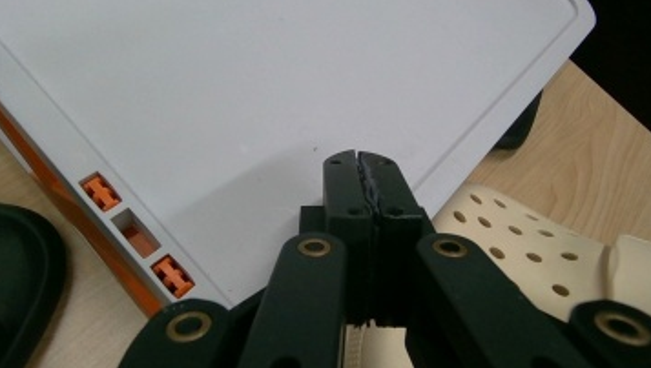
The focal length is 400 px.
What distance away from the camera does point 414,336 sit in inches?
3.08

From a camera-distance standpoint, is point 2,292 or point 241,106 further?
point 2,292

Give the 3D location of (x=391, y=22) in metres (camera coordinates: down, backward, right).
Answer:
(-0.064, -0.155, 0.026)

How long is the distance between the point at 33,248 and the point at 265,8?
0.620ft

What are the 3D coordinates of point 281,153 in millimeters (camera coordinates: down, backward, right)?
(-9, -116, -13)

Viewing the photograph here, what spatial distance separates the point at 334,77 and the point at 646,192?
450 millimetres

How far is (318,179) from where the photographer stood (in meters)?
0.116

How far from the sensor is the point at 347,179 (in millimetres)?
91

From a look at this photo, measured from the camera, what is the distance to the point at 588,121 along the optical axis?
45.4cm

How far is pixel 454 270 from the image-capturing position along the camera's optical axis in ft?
0.217

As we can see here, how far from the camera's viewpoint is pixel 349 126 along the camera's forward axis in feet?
0.418

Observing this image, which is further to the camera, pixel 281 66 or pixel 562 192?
pixel 562 192

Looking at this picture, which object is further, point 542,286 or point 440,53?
point 542,286

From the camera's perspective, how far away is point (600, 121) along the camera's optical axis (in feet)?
1.512

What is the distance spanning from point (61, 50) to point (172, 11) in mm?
35

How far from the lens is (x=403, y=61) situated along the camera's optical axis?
0.485 feet

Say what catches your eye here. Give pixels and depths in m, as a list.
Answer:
- cream clog [533, 257]: 0.252 m
- flat white lid [278, 90]: 0.126 m

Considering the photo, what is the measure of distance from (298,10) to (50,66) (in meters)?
0.082
